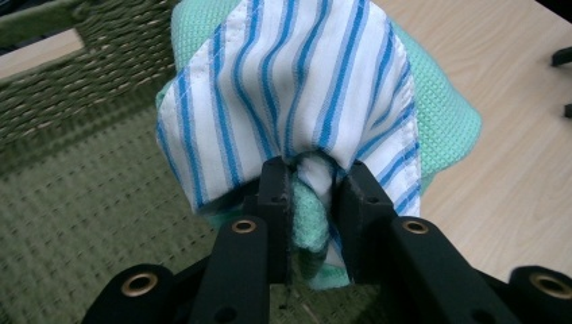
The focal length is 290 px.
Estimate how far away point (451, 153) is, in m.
0.12
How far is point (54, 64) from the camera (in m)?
0.26
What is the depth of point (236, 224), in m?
0.07
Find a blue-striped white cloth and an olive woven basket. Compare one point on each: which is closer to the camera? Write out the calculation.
Blue-striped white cloth: at (290, 89), depth ≈ 9.1 cm
Olive woven basket: at (96, 216), depth ≈ 27.0 cm
Comparison: 9.1 < 27.0
Answer: blue-striped white cloth
